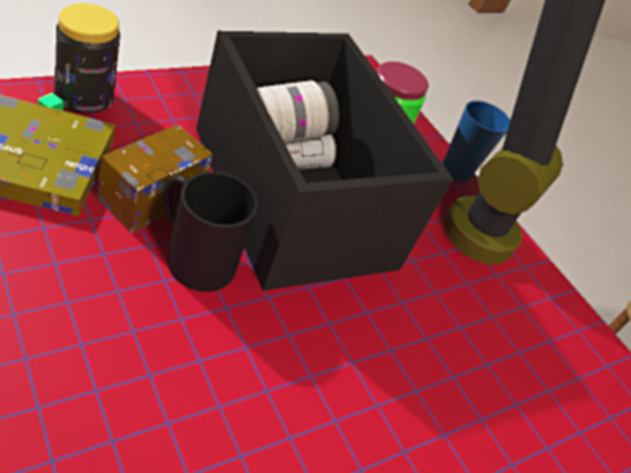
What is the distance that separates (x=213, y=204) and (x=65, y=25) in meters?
0.31

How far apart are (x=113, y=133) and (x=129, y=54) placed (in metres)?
1.86

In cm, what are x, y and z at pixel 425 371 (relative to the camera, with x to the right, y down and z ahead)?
(12.8, 15.7, 82.2)

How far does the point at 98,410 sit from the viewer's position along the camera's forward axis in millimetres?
673

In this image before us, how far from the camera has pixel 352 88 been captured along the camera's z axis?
0.95 metres

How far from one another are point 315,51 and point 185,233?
360 millimetres

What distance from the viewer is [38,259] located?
76.6cm

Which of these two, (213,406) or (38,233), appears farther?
(38,233)

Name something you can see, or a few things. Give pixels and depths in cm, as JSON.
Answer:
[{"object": "mug", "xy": [202, 242], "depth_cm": 74.2}, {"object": "cup", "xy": [475, 139], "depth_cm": 102.4}, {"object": "box", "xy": [148, 174], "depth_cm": 79.8}]

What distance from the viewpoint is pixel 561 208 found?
2740mm

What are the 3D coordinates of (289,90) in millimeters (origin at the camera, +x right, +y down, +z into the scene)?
(-34, -191, 883)

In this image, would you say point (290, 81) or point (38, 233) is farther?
point (290, 81)

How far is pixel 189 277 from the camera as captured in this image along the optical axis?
2.584 feet

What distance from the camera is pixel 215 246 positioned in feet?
2.45

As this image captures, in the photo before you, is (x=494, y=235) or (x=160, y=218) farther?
(x=494, y=235)

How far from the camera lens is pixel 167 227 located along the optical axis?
0.85 metres

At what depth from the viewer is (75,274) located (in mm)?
768

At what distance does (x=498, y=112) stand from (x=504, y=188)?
0.21 m
